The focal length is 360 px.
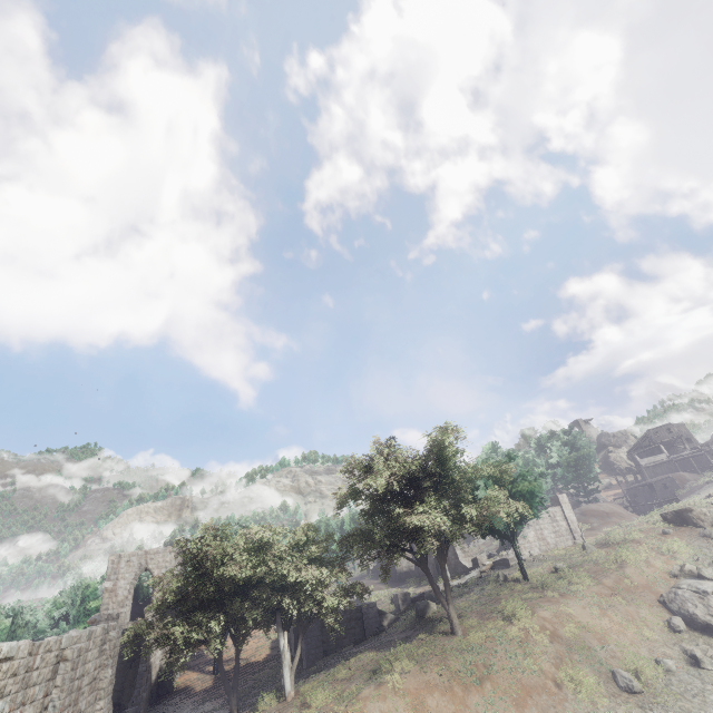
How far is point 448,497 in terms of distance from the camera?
24281mm

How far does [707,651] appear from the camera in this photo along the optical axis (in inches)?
730

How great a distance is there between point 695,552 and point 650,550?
8.87ft

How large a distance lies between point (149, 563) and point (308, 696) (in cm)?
2165

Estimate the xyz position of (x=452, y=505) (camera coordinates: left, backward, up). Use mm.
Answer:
(-6264, -23172, -9667)

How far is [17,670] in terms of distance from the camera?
10.6 meters

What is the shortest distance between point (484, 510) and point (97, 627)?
811 inches

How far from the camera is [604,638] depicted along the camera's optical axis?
772 inches

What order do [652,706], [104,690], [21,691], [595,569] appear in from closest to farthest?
[21,691] < [652,706] < [104,690] < [595,569]

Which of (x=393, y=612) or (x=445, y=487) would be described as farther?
(x=393, y=612)

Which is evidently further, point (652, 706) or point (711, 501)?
point (711, 501)

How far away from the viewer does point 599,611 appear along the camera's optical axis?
71.2 ft

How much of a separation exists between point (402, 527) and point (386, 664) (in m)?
6.60

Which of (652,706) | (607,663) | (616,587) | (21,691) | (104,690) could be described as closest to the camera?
(21,691)

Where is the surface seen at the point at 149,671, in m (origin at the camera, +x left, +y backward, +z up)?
(15.13, -26.09, -23.04)

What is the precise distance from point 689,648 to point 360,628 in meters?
20.4

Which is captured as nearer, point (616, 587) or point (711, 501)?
point (616, 587)

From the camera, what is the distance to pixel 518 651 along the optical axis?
18.4 meters

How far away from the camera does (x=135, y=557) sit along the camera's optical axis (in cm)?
3186

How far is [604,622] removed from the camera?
821 inches

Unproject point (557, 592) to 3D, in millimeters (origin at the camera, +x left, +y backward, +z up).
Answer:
(-13520, -23969, -15842)

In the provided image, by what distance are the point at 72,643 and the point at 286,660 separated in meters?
10.3

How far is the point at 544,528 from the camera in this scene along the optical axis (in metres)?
37.8
